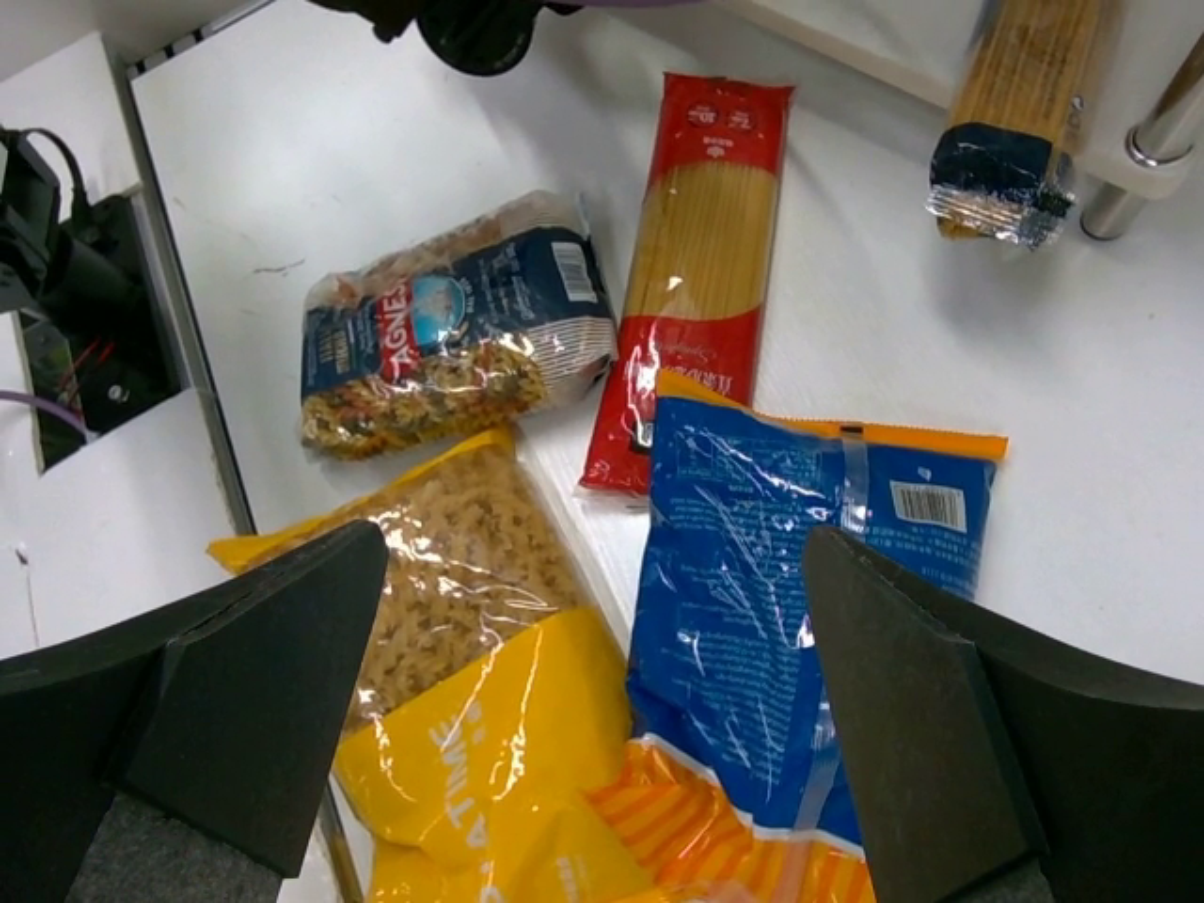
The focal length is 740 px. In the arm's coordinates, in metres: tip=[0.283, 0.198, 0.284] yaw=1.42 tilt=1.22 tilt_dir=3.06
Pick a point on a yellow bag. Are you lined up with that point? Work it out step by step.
Yellow bag: pixel (491, 736)
Where the gripper would land if lowered straight down: (688, 639)
Error right in the picture ≈ -0.094 m
Error up in the picture ≈ -0.045 m
Picture right, in the arm's axes = (cos(yaw), sin(yaw)) = (cos(1.42), sin(1.42)) = (0.150, 0.989)
Picture up, in the arm's axes = (-sin(yaw), cos(yaw)) = (-0.989, 0.150)
Move = error right × picture right + error up × picture up = -0.094 × (0.150, 0.989) + (-0.045) × (-0.989, 0.150) = (0.030, -0.100) m
Goal = tip + move = (0.283, 0.198) + (0.030, -0.100) = (0.313, 0.098) m
Distance to move = √(0.030² + (-0.100)²) = 0.104 m
Lined up (within 0.02 m)? 0.104 ≥ 0.02, so no
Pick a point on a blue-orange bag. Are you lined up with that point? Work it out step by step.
Blue-orange bag: pixel (753, 586)
Where the gripper would land if lowered straight down: (688, 639)
Error right in the picture ≈ 0.033 m
Error up in the picture ≈ 0.024 m
Picture right, in the arm's axes = (cos(yaw), sin(yaw)) = (cos(1.42), sin(1.42)) = (0.150, 0.989)
Picture up, in the arm's axes = (-sin(yaw), cos(yaw)) = (-0.989, 0.150)
Move = error right × picture right + error up × picture up = 0.033 × (0.150, 0.989) + 0.024 × (-0.989, 0.150) = (-0.019, 0.036) m
Goal = tip + move = (0.283, 0.198) + (-0.019, 0.036) = (0.264, 0.234) m
Distance to move = √((-0.019)² + 0.036²) = 0.041 m
Lined up (within 0.02 m)? 0.041 ≥ 0.02, so no
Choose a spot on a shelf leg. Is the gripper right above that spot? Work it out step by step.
Shelf leg: pixel (1152, 149)
Where the gripper would land if lowered straight down: (688, 639)
Error right in the picture ≈ 0.237 m
Error up in the picture ≈ 0.229 m
Picture right, in the arm's axes = (cos(yaw), sin(yaw)) = (cos(1.42), sin(1.42)) = (0.150, 0.989)
Picture up, in the arm's axes = (-sin(yaw), cos(yaw)) = (-0.989, 0.150)
Move = error right × picture right + error up × picture up = 0.237 × (0.150, 0.989) + 0.229 × (-0.989, 0.150) = (-0.191, 0.269) m
Goal = tip + move = (0.283, 0.198) + (-0.191, 0.269) = (0.092, 0.467) m
Distance to move = √((-0.191)² + 0.269²) = 0.330 m
Lined up (within 0.02 m)? 0.330 ≥ 0.02, so no
